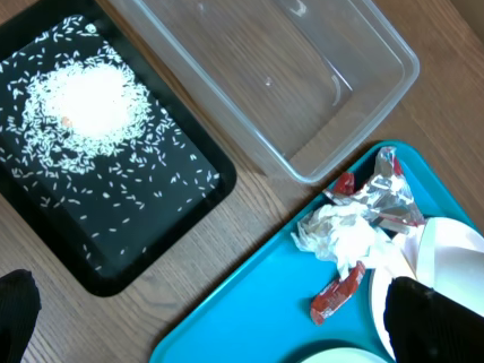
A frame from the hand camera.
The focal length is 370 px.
Is the rice-strewn black tray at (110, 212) leftward or rightward of the gripper?
left
Does the TCP fall short of the rice-strewn black tray after 10 centimeters along its heading? Yes or no?
yes
